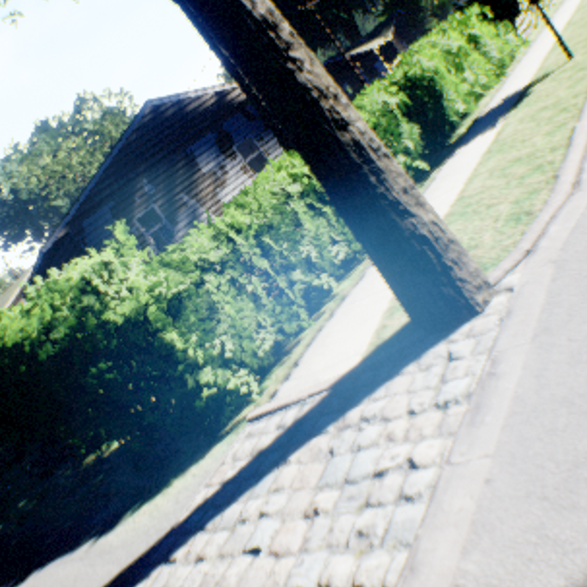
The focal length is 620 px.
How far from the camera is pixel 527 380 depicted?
196 inches

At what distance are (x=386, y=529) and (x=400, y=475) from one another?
529 mm

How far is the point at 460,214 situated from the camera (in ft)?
31.5

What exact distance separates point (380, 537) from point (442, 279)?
111 inches

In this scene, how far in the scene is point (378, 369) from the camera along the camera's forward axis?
6751 millimetres

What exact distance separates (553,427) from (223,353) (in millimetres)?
4687

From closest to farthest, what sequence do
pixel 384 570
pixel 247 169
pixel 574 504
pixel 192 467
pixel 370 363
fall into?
pixel 574 504, pixel 384 570, pixel 370 363, pixel 192 467, pixel 247 169

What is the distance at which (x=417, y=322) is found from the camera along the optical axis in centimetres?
672

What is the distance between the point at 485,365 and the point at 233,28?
3.90 metres

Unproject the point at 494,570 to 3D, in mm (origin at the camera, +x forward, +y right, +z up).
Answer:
(3653, 1050, -1473)

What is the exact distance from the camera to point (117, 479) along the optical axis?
9267 millimetres

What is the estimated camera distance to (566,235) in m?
6.83

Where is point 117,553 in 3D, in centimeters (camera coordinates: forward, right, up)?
(698, -201, -287)

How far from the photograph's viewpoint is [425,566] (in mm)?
3978

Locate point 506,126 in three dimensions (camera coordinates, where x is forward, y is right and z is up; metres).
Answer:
(12.83, 4.17, 3.39)

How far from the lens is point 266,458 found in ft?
21.7

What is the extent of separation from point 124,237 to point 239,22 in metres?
3.89

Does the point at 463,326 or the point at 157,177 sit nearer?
the point at 463,326

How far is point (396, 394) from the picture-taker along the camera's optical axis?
238 inches

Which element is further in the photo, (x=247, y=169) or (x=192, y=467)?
(x=247, y=169)

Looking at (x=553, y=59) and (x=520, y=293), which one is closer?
(x=520, y=293)

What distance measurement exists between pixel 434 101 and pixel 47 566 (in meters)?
13.1

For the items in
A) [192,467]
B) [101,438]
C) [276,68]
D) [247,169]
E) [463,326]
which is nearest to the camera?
[276,68]
